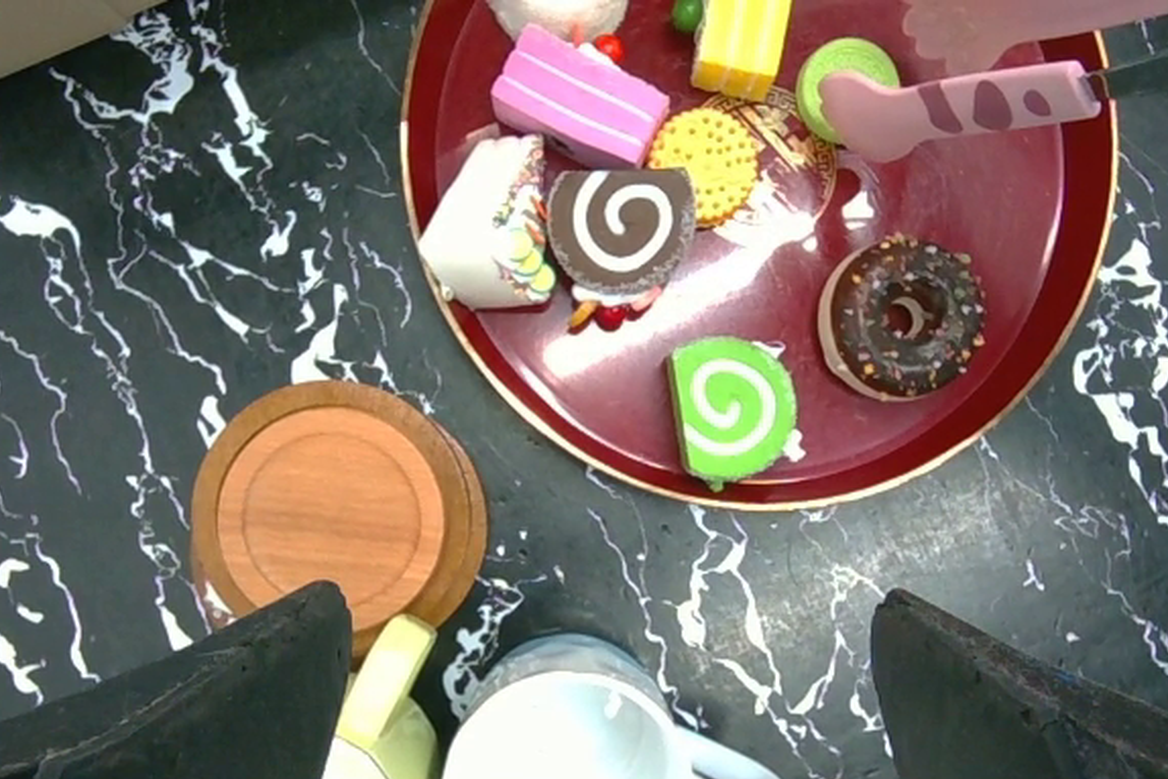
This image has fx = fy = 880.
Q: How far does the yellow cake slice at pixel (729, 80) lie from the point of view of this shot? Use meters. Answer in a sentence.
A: Along the camera's viewing axis, the yellow cake slice at pixel (729, 80) is 0.367 m out.
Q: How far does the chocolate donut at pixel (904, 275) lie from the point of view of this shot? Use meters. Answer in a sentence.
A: Along the camera's viewing axis, the chocolate donut at pixel (904, 275) is 0.360 m out.
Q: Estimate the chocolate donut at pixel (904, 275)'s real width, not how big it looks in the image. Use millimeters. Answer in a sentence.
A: In reality, the chocolate donut at pixel (904, 275) is 67 mm wide.
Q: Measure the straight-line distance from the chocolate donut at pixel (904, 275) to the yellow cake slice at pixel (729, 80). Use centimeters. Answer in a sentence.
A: The yellow cake slice at pixel (729, 80) lies at a distance from the chocolate donut at pixel (904, 275) of about 11.0 cm.
